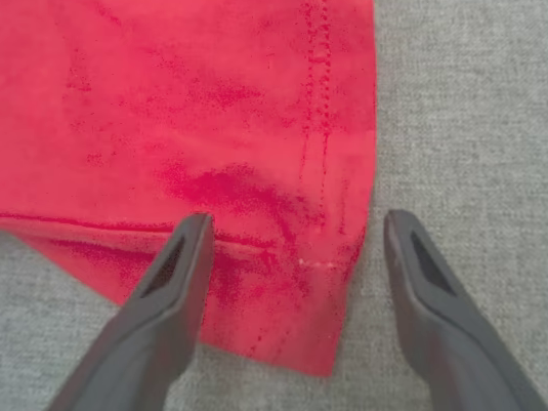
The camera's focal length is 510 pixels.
(1) distance from camera to the point at <135, 342>?
Solution: 8.0 cm
(2) Tell me how far into the scene the point at <247, 154> sits, measured from the camera.
Solution: 13.4 cm
(3) Which would the camera see as farther away: the point at <374, 134> or the point at <261, 2>?
Solution: the point at <261, 2>
(4) Estimate the distance that separates the point at <85, 219> and the point at <242, 205>.
Solution: 4.3 cm
